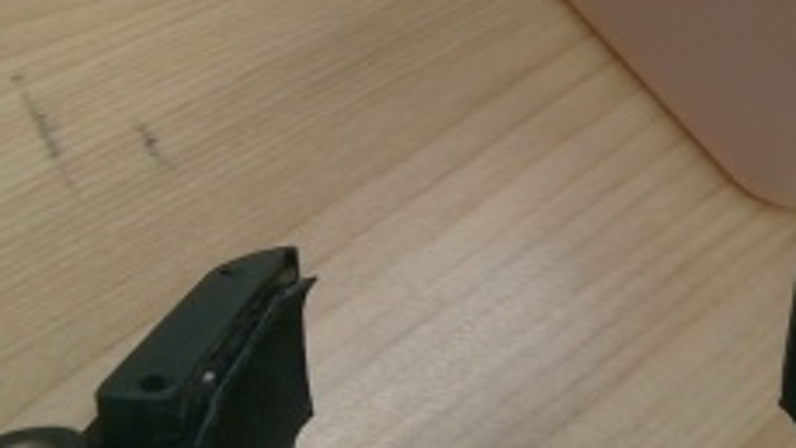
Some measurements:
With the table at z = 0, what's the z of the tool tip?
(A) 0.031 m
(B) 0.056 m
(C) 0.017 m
(B)
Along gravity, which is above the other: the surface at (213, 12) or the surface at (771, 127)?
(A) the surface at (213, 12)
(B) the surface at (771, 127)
(B)
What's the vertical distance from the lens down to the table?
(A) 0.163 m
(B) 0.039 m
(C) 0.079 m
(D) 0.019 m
(A)
